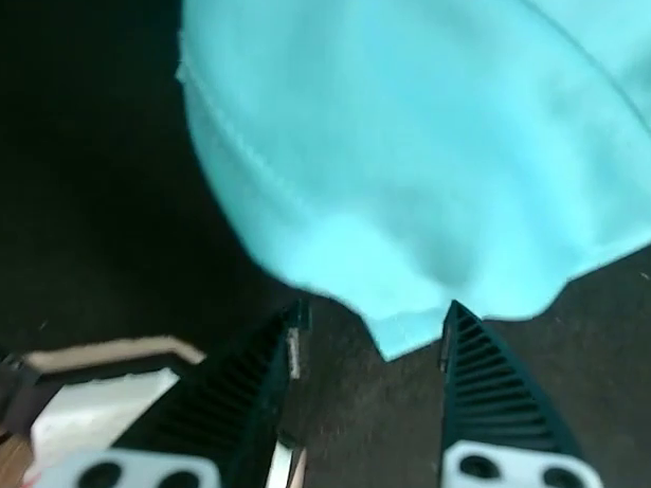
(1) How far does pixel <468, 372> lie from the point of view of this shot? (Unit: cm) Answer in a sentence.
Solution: It's about 10.1 centimetres away.
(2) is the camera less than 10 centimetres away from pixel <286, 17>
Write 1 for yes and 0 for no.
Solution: 0
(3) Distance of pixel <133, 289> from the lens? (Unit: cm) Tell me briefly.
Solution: Approximately 17.2 centimetres.
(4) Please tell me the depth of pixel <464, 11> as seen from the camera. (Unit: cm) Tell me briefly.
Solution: 12.1 centimetres.
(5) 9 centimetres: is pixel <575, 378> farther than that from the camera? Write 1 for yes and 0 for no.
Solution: 1
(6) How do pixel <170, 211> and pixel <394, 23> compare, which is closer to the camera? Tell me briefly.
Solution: Pixel <394, 23>.
